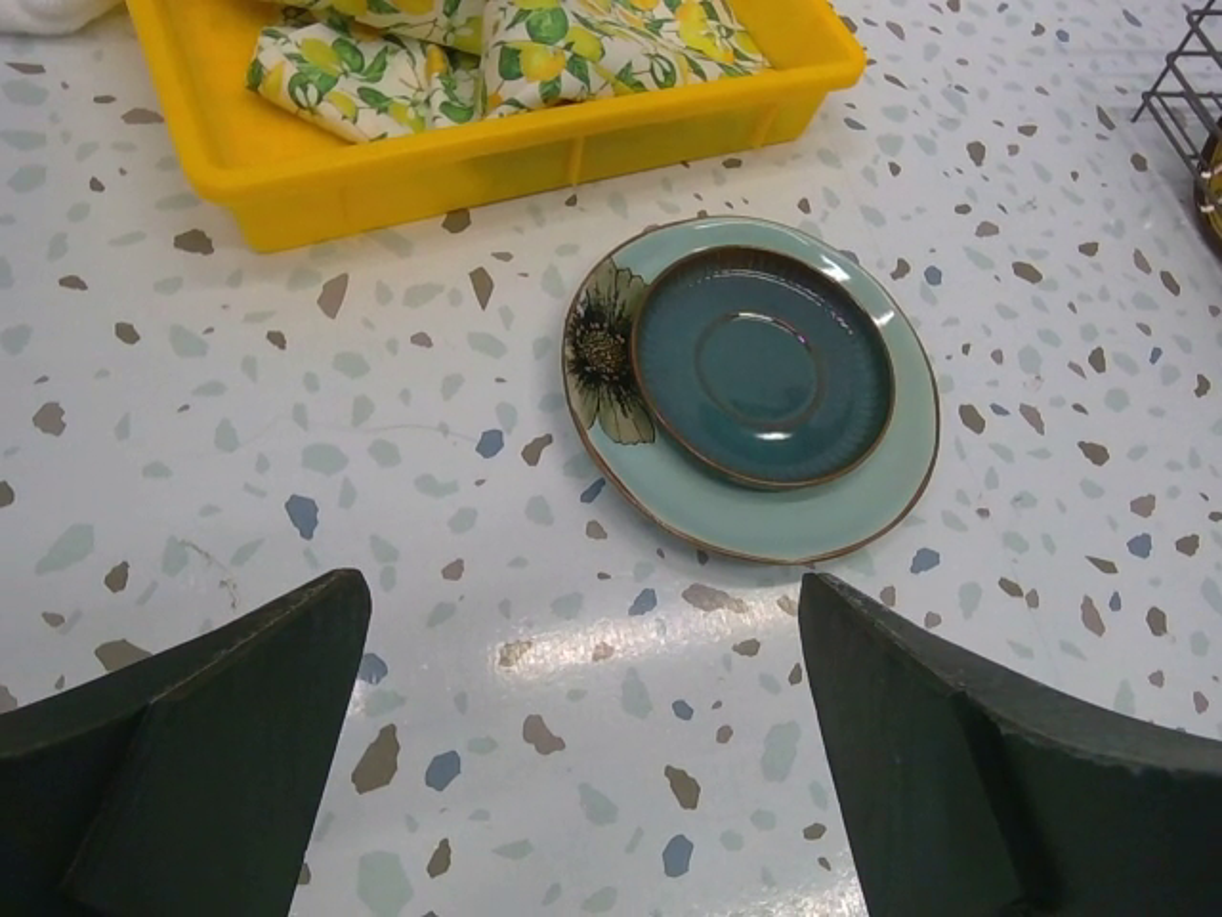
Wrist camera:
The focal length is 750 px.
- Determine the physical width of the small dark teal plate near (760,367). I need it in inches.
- Approximately 5.4 inches.
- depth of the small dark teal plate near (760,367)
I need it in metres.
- Approximately 0.385 metres.
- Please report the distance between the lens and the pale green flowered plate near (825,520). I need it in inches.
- Approximately 13.8 inches.
